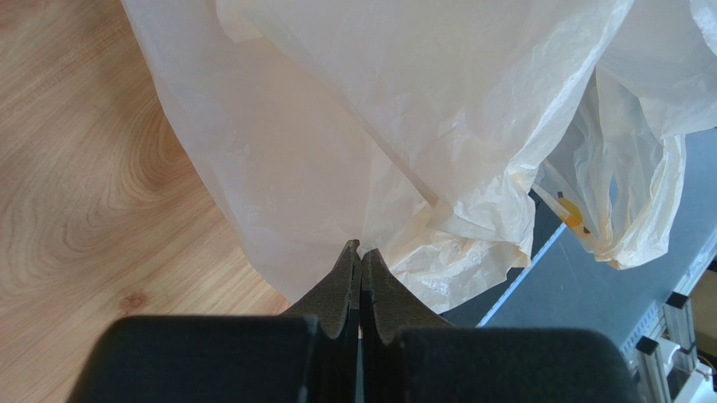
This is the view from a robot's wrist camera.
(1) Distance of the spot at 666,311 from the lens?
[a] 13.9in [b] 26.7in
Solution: b
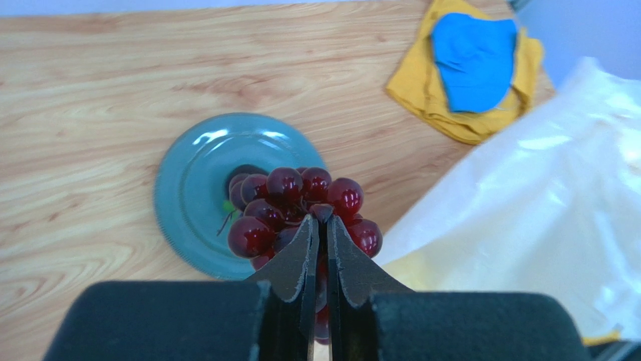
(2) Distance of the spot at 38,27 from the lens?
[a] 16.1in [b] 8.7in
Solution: a
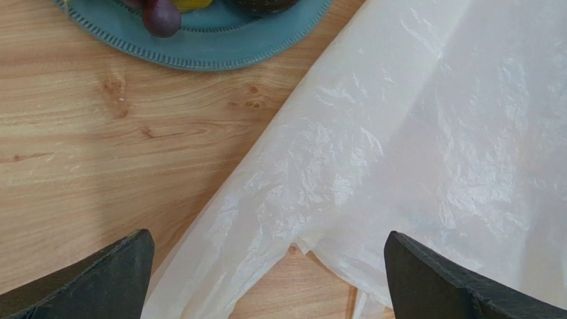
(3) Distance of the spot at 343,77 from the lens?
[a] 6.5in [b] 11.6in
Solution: b
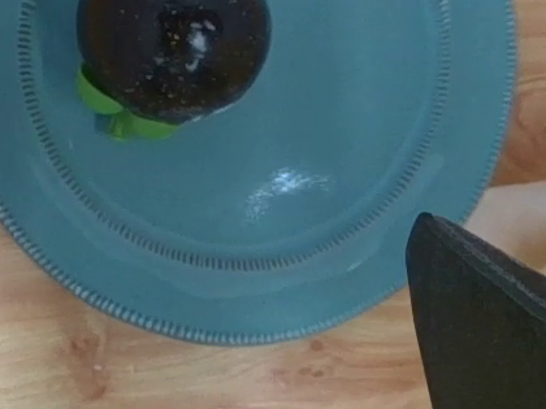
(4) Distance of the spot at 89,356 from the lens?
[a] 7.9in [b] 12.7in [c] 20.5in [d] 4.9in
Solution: b
